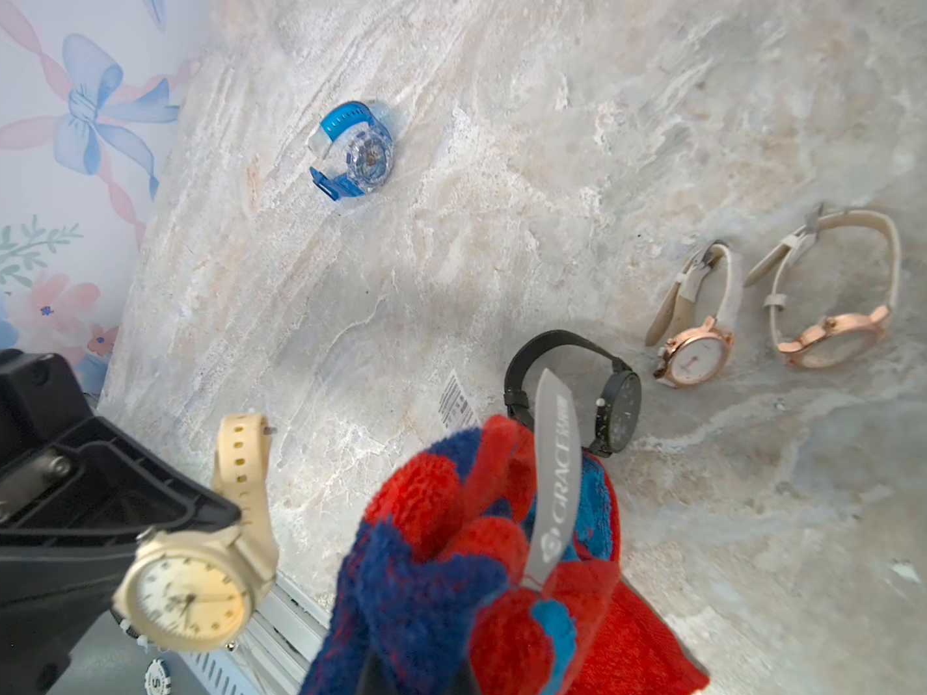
Relative to the dial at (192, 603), is the rose-gold watch at (842, 337) farther from or closer to the camera?
A) farther
B) closer
A
Based on the image, is the dial more than 1 centimetre across?
A) Yes
B) No
A
When the blue watch at (369, 144) is moved to the black watch at (621, 394), does it go right or left in the photo?
A) left
B) right
B
Quick one: in the image, is the rose-gold watch at (842, 337) right of the blue watch at (369, 144) or left of it?
A) left
B) right
B
The blue watch at (369, 144) is the target. Which way does the dial have to move in the image to reach it, right or left?
A) right
B) left
A
To get the rose-gold watch at (842, 337) to the dial, which way does it have to go in the frame: down or up?
A) up
B) down
B
